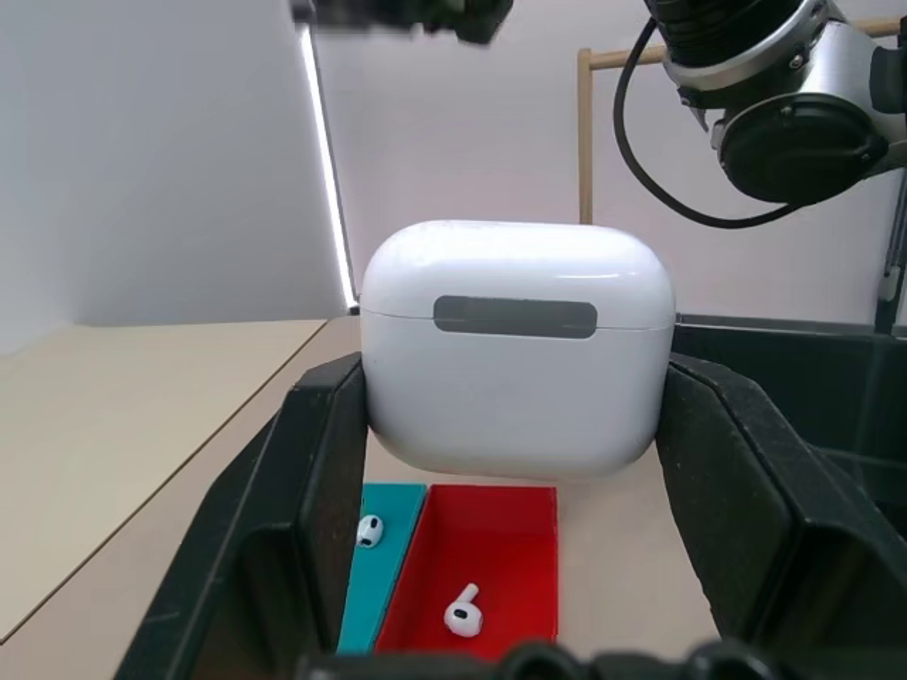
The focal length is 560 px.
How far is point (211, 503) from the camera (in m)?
0.064
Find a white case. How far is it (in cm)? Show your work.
Position in the image: (513, 347)
Opposite edges: (362, 343), (668, 357)
Size in the image = sqrt((668 - 362)^2 + (357 - 343)^2) = 306 px
Physical size ≈ 4.9 cm
Depth = focal length * physical size / size in the image = 560 * 4.9 / 306 = 9.0 cm
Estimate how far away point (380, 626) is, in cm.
25.5
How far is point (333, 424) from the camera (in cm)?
8.0
